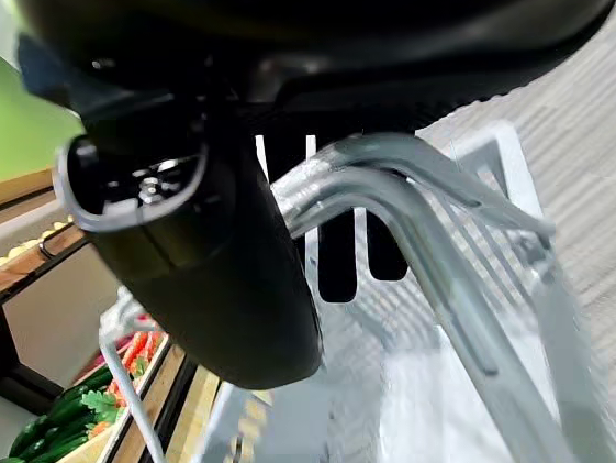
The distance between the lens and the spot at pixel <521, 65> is 63 mm.
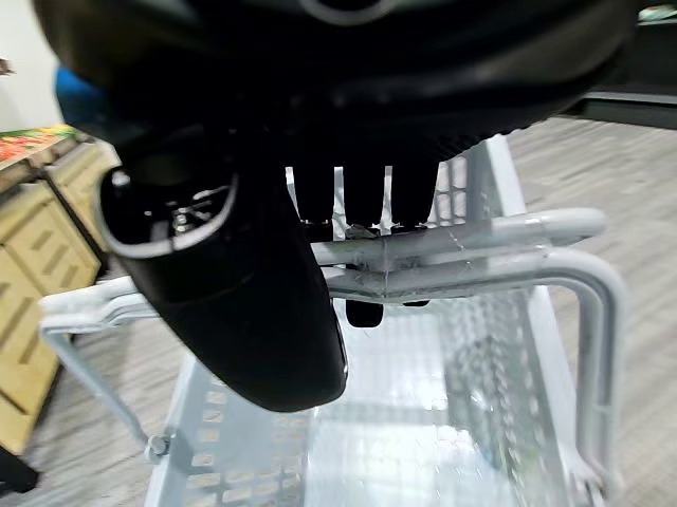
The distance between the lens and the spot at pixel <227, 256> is 56 mm.
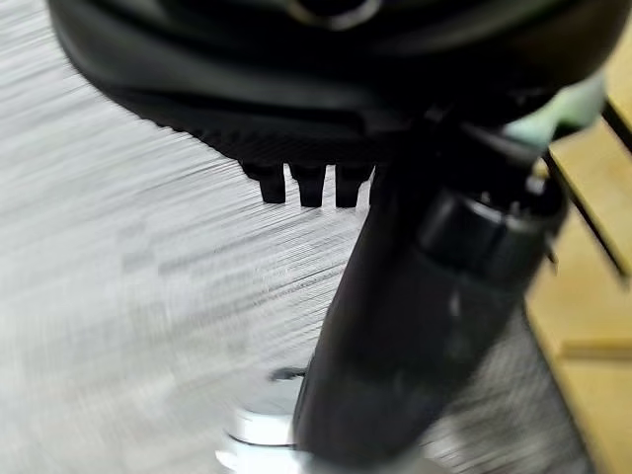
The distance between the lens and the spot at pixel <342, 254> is 652 mm.
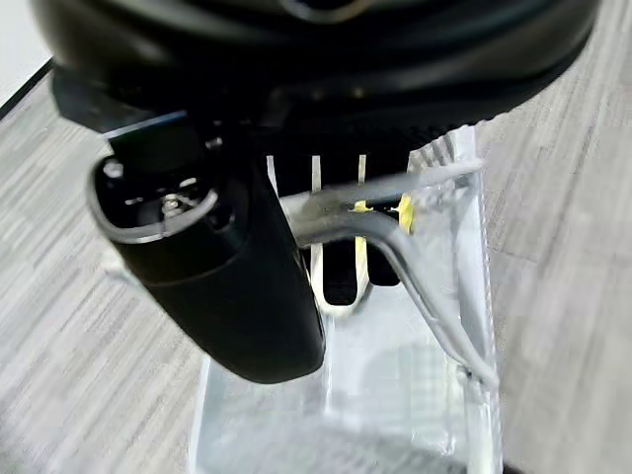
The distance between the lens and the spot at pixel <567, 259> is 577 mm.
